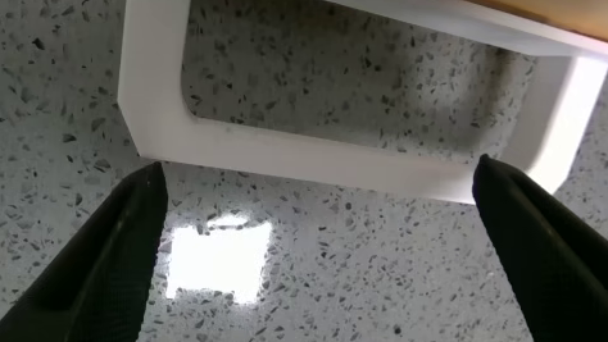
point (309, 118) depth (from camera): 0.16 m
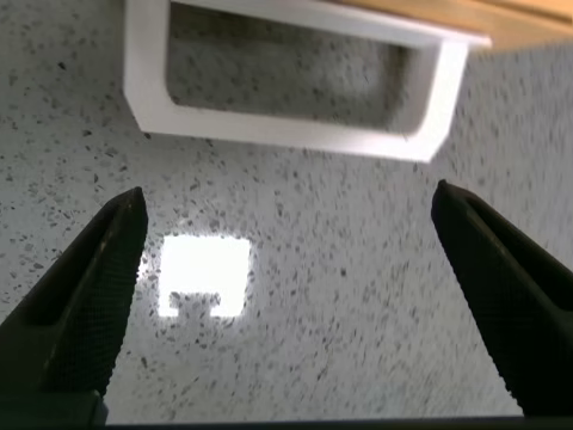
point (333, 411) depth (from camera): 0.27 m
